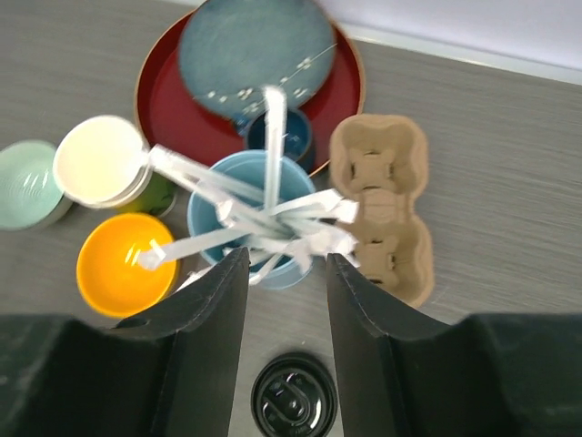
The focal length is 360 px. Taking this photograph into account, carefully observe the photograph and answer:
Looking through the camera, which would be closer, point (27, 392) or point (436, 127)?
point (27, 392)

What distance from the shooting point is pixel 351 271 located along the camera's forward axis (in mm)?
116

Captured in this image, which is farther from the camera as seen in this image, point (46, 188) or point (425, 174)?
point (46, 188)

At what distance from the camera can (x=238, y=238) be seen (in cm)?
29.1

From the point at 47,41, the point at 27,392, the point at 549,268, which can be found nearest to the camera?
the point at 27,392

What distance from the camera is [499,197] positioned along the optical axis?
428mm

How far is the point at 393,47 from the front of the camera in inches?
19.29

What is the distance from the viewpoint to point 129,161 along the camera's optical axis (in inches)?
13.38

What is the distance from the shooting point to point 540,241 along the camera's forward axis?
0.413m

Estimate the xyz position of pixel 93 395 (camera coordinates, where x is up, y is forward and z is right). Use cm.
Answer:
(-2.1, 4.1, -2.3)

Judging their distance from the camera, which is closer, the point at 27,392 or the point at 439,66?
the point at 27,392

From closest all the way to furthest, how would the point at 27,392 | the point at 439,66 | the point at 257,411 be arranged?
the point at 27,392
the point at 257,411
the point at 439,66

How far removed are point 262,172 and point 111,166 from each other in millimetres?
148

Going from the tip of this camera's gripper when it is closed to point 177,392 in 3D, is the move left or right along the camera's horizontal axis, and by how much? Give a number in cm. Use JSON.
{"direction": "left", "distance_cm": 1.7}

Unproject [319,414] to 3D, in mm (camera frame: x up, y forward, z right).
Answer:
(-192, 345, 27)

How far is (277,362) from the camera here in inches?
14.47

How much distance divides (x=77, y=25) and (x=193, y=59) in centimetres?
21.9

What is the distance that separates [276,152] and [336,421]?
11.34 inches

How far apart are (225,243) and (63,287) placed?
279mm

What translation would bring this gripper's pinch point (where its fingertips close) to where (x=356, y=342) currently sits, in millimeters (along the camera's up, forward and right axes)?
(-11, -67, 18)

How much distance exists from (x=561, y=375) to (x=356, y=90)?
473 mm

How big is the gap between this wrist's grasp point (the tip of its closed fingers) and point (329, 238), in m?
0.077

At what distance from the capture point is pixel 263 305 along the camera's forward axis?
416mm

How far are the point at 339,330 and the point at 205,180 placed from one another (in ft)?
0.682

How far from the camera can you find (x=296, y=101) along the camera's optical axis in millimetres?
449

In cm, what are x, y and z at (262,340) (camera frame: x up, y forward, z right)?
(-13.9, 40.7, -3.4)

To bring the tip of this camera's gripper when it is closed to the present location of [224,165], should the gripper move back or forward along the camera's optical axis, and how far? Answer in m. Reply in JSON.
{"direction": "forward", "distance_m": 0.152}
